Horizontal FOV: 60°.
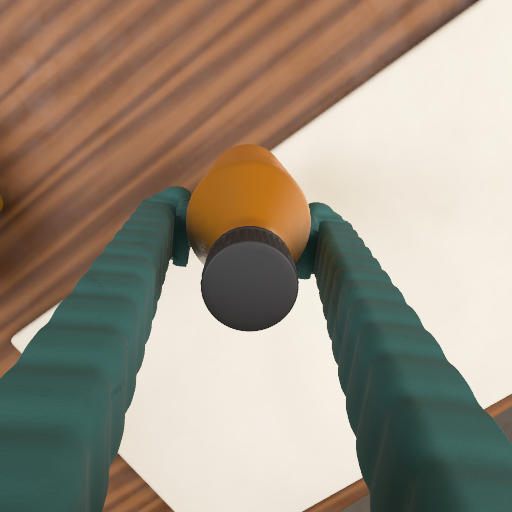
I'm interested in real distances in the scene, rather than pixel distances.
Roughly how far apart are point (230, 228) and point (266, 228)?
15 millimetres

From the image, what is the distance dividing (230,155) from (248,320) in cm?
16.7

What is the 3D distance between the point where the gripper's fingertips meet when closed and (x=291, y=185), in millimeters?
77

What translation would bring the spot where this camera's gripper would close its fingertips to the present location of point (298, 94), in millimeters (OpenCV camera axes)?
(57, -171, 214)

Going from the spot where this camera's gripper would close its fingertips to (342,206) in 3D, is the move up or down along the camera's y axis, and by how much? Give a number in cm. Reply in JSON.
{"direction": "up", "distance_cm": 4.2}

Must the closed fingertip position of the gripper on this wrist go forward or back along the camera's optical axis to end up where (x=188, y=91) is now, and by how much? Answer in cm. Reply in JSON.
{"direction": "forward", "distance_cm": 21.1}

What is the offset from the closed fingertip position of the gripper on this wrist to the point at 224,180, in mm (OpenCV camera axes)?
(-8, -21, -79)

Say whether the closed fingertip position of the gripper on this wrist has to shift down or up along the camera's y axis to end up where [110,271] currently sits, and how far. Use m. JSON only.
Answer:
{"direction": "down", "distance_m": 0.022}

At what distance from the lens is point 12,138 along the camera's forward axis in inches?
20.67

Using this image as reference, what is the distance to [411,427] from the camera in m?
0.090

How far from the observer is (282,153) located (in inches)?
20.10

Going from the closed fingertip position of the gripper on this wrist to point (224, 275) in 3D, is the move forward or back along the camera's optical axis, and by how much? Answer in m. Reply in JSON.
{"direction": "back", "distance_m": 0.152}

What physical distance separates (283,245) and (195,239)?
79 mm

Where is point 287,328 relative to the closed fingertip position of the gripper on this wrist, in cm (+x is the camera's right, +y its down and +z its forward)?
(4.8, 11.0, 27.1)

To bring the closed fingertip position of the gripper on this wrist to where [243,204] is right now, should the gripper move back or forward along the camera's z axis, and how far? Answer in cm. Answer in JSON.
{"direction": "back", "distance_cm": 10.0}

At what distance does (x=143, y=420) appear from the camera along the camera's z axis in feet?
2.001

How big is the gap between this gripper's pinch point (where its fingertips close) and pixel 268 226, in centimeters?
11.1

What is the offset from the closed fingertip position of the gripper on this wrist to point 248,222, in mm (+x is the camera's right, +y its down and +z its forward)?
(4, 3, -115)

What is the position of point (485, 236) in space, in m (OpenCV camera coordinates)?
(0.280, -0.024, 0.543)

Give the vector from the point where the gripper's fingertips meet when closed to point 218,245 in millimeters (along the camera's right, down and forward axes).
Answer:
(-6, 13, -147)
